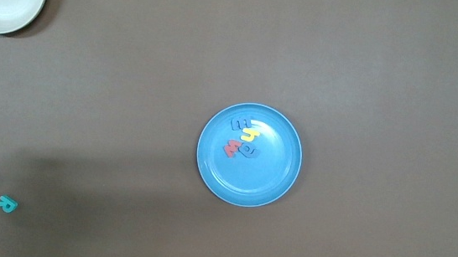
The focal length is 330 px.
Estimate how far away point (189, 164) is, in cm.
63.9
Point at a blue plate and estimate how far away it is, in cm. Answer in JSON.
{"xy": [248, 144], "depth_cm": 62.6}
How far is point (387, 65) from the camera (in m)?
0.609
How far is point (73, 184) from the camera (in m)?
0.649
